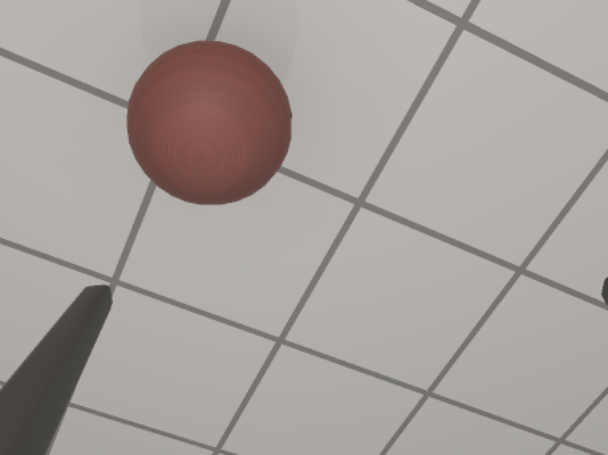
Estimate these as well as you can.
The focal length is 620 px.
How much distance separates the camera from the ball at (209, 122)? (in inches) 5 in
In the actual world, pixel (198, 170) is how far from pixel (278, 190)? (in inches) 2 in
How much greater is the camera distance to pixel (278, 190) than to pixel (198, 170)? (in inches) 2 in
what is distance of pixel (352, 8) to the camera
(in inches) 6 in
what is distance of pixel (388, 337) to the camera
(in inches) 8 in
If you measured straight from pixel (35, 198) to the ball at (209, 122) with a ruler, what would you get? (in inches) 3 in
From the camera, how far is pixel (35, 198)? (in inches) 7 in
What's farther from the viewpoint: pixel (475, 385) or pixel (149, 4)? pixel (475, 385)
